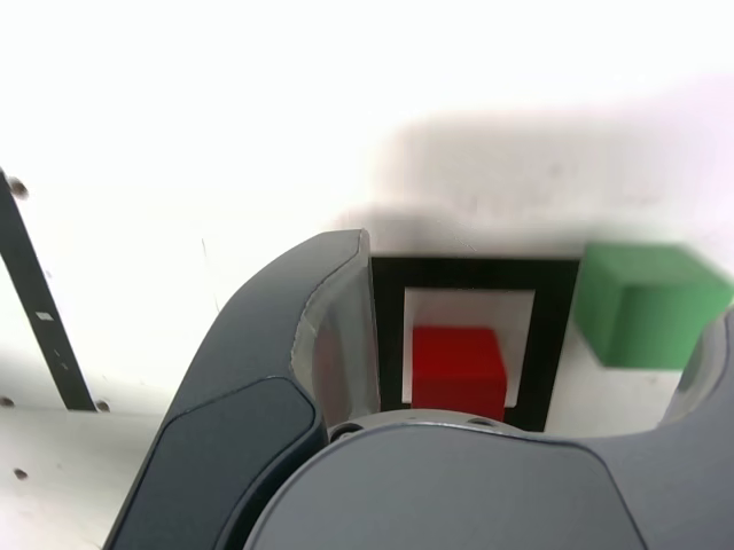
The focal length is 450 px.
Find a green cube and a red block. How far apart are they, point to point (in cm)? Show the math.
Green cube: pixel (648, 298), depth: about 16.4 cm
Red block: pixel (460, 375), depth: about 19.1 cm
Gap in the image plane: about 7.2 cm
Depth gap = 19.1 - 16.4 = 2.7 cm
Straight-line distance = sqrt(gap in the image plane^2 + depth gap^2) = sqrt(7.2^2 + 2.7^2) = 7.7 cm
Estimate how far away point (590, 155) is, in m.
0.183
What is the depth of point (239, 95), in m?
0.185
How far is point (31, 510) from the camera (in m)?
0.325
